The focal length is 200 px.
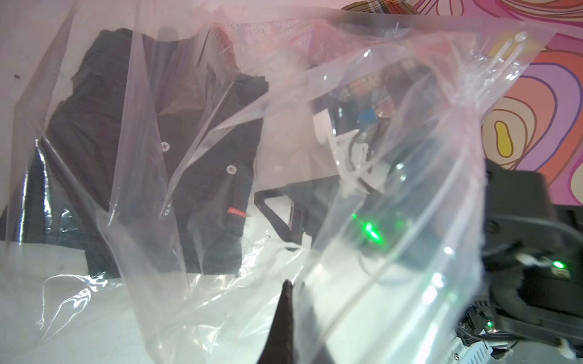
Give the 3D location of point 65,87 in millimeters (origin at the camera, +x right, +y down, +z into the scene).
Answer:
(-253, -96, 226)

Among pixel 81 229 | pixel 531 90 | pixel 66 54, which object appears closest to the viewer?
pixel 81 229

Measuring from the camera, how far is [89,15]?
26.3cm

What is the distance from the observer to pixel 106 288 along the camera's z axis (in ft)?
0.683

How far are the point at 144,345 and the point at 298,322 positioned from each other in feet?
0.798

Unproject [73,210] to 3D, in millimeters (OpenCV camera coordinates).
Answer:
(-212, 29, 198)

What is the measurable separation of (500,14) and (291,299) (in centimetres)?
80.9

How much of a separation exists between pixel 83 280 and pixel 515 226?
0.346m

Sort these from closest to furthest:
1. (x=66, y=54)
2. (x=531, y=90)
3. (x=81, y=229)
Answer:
(x=81, y=229) < (x=66, y=54) < (x=531, y=90)

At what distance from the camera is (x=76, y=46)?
24.5 centimetres

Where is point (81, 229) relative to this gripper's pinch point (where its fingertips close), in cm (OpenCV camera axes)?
(-20.9, -0.3, 10.6)

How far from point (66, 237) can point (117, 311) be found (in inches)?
3.34

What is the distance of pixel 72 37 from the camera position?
0.247m

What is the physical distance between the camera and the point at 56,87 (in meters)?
0.224

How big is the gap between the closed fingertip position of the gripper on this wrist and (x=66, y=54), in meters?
0.356

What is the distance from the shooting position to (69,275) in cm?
20.0

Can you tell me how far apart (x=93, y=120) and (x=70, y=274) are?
15.0 centimetres

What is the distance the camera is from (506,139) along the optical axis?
0.519 meters

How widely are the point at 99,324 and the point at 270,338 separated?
25.0 cm

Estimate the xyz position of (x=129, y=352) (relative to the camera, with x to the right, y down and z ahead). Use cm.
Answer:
(-16.6, 16.7, 20.9)

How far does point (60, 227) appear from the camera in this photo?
19.6 centimetres

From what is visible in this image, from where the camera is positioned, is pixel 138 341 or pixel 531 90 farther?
pixel 531 90

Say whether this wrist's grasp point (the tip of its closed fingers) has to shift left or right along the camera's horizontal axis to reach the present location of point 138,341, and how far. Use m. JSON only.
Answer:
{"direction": "left", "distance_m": 0.160}

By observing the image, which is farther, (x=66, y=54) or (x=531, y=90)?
(x=531, y=90)

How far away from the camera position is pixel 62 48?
0.240 meters
